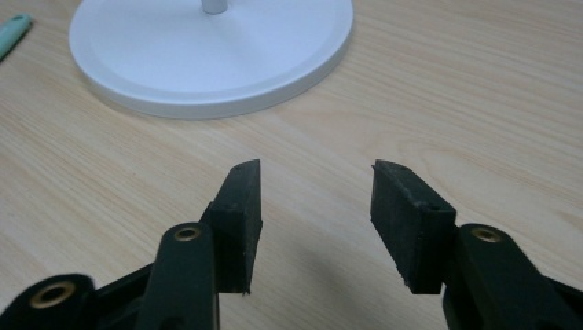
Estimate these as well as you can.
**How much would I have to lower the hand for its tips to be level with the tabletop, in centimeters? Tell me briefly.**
The drop is 3.9 cm.

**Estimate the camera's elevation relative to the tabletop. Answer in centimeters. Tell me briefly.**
It's 13.7 cm up.

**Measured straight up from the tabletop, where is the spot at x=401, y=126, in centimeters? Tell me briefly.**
Its height is 0.0 cm.

